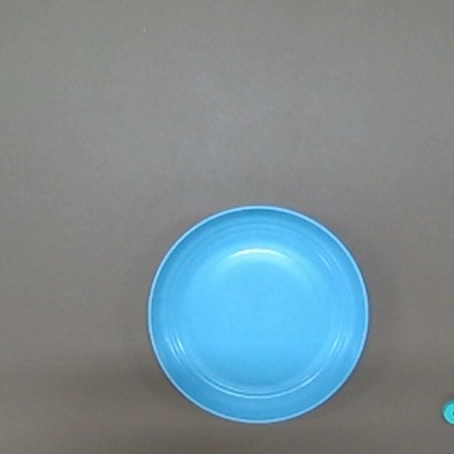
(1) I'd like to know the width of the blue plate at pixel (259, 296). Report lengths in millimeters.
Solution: 196mm.
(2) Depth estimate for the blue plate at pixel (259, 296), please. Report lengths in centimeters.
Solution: 57.1cm.
